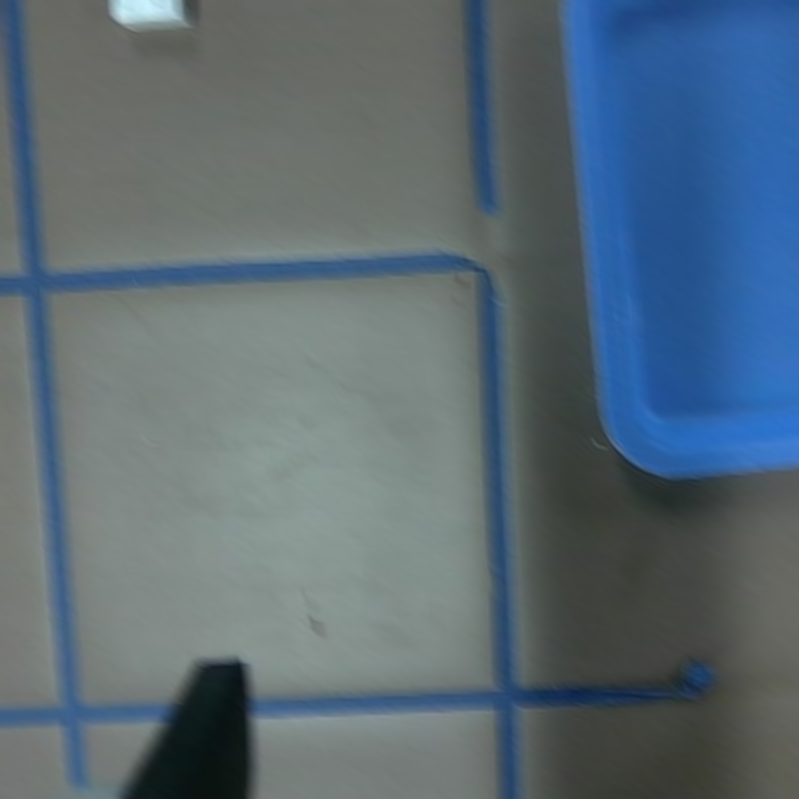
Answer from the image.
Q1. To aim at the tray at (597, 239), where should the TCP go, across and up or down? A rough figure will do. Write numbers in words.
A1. Right five centimetres, then up seven centimetres

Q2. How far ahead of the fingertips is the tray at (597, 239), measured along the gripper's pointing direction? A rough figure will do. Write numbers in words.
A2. Thirty-two centimetres

